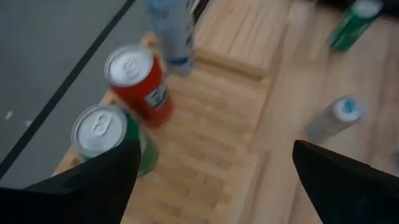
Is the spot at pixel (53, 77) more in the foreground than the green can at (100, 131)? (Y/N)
N
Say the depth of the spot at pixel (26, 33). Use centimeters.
181.8 cm
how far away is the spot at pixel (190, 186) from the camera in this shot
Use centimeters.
30.2 cm
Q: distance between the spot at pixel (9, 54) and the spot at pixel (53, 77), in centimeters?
47.5 cm
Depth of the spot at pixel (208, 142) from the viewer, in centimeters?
32.6 cm
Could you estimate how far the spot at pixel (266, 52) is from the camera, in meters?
0.597 m
